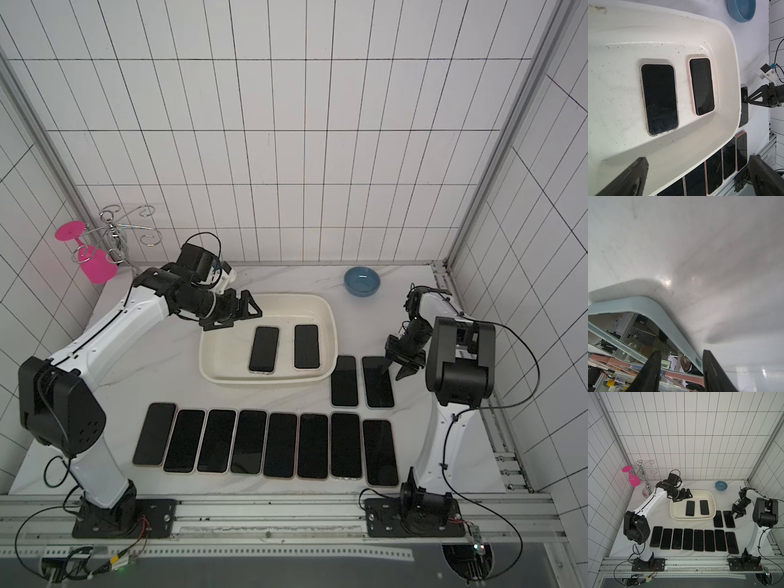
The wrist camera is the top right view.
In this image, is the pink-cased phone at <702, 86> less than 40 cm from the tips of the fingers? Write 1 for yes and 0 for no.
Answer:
1
